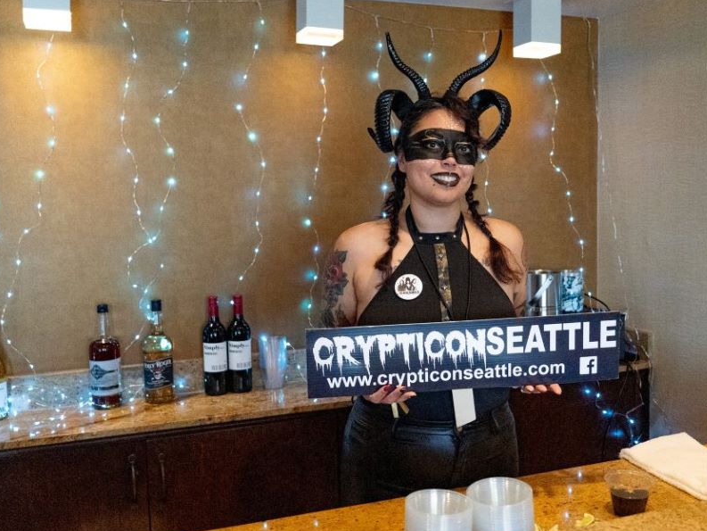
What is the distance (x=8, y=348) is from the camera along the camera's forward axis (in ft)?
7.87

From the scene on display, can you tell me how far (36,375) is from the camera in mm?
2416

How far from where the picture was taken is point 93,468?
2138 millimetres

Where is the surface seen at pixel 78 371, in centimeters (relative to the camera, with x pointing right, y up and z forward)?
(-95, -37, 246)

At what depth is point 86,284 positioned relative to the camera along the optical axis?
2470 mm

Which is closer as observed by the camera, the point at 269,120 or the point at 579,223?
the point at 269,120

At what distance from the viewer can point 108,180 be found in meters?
2.47

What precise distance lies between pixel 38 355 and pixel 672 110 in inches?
98.2

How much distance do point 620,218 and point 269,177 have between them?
1512 millimetres

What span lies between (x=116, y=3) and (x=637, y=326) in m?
2.38

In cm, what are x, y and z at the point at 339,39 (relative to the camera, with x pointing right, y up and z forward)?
(-5, 80, 248)

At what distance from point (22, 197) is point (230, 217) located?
0.70 metres

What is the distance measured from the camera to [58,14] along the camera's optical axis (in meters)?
2.12

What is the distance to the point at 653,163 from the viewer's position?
9.15 ft

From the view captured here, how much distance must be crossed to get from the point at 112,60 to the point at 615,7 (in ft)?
6.50

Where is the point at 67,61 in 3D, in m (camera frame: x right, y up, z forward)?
(-0.97, 0.69, 2.40)

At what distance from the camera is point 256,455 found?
231 cm

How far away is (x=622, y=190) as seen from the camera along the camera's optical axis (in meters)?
2.97

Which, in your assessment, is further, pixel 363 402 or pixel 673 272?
pixel 673 272

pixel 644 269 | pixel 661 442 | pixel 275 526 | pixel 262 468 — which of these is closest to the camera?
pixel 275 526

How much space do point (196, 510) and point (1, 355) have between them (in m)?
0.83

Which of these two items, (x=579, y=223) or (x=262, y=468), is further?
(x=579, y=223)

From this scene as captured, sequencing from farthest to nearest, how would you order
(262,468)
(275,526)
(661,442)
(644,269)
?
1. (644,269)
2. (262,468)
3. (661,442)
4. (275,526)
